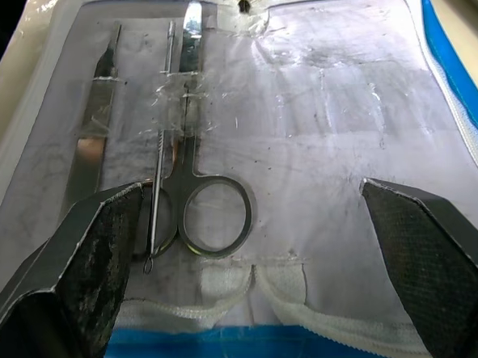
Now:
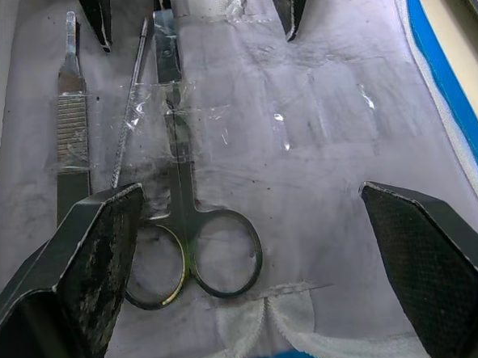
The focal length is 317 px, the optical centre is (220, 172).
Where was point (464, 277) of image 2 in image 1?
on the gripper
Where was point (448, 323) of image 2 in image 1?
on the gripper
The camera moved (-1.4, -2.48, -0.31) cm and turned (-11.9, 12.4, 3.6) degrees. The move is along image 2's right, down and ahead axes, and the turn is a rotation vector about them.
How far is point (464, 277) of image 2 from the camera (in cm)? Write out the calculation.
Same point in image 1: it moves with the camera, so can't triangulate
Depth ≈ 5.8 cm
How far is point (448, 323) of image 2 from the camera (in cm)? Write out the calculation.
Same point in image 1: it moves with the camera, so can't triangulate
Depth ≈ 6.3 cm
